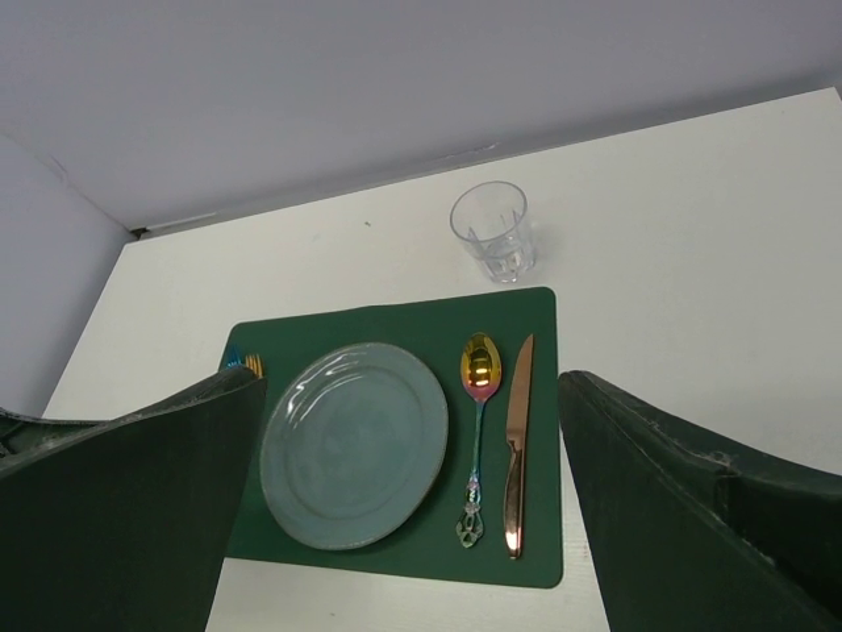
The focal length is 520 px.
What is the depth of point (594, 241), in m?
0.581
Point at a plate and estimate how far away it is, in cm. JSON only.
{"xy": [355, 440], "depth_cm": 55.4}
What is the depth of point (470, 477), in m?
0.490
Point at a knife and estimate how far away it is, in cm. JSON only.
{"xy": [519, 395], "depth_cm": 51.3}
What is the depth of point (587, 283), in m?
0.555
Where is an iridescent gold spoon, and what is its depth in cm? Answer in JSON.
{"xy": [480, 358], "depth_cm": 52.5}
